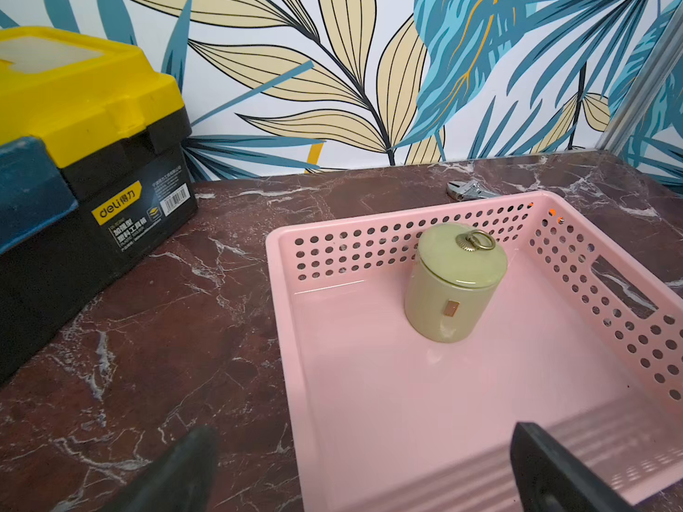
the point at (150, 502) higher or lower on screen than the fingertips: lower
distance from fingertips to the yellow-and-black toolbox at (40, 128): 307 mm
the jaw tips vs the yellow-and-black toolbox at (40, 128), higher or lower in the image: lower
